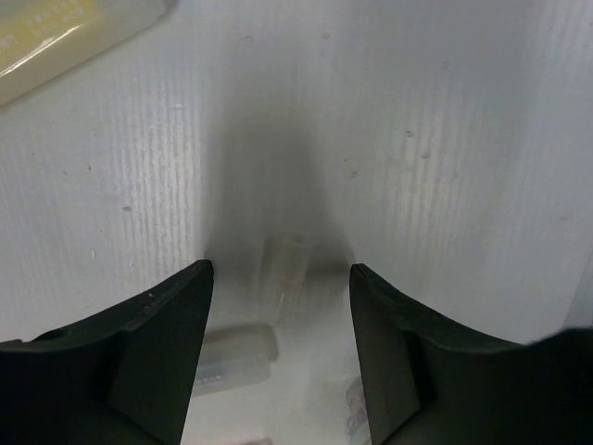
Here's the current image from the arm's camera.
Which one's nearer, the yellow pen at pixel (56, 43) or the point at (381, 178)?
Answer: The yellow pen at pixel (56, 43).
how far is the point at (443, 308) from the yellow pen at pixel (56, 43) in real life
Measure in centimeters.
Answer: 17.5 cm.
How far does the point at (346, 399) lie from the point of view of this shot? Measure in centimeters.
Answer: 18.0 cm.
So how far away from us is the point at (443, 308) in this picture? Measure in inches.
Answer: 6.4 in.
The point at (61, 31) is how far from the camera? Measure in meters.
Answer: 0.107 m.
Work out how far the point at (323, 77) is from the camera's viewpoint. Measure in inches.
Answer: 4.9 in.
